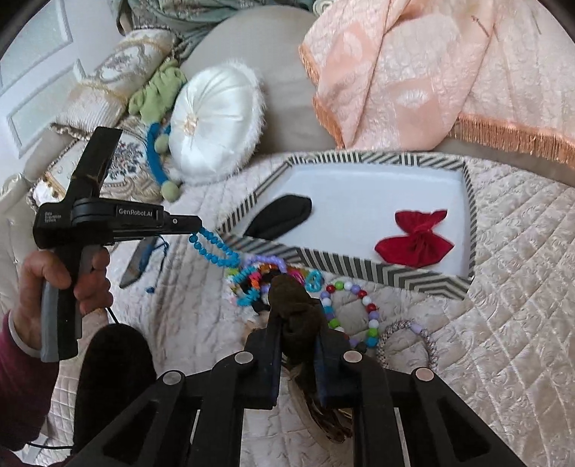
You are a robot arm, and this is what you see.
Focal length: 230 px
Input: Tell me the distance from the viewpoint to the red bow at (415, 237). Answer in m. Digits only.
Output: 0.217
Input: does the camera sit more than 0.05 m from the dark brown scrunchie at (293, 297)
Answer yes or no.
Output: yes
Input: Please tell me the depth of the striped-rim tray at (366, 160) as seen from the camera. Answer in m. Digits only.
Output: 0.373
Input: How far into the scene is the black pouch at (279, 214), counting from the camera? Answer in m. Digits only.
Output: 0.323
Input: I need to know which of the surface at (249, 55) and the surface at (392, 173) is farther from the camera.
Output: surface at (249, 55)
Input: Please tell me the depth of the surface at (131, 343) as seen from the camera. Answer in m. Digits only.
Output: 0.263
